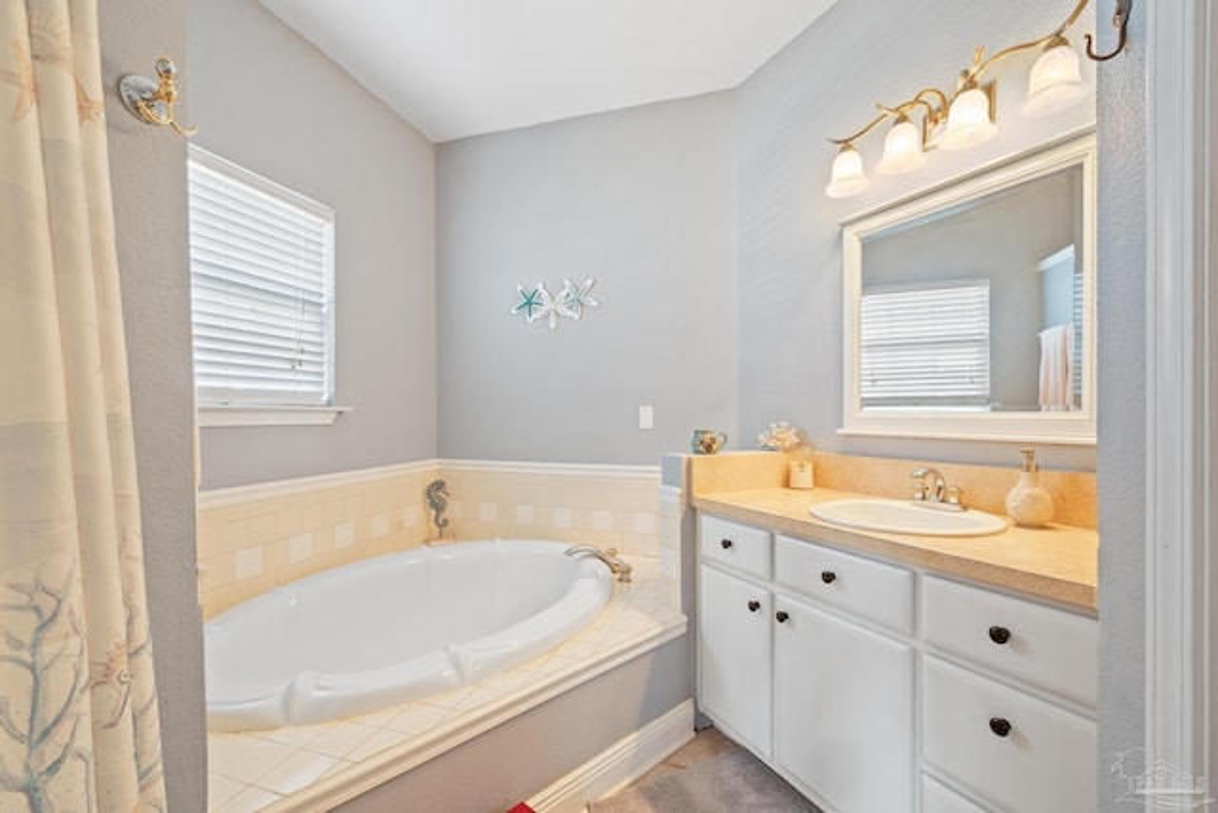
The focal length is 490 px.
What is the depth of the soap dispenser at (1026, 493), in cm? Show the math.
Edges: (1029, 447), (1029, 528)
Actual size ≈ 21.2 cm
Size in the image = 528 - 447 = 81 px
Distance from the camera = focal length * actual size / size in the image = 490 * 21.2 / 81 = 128.2 cm
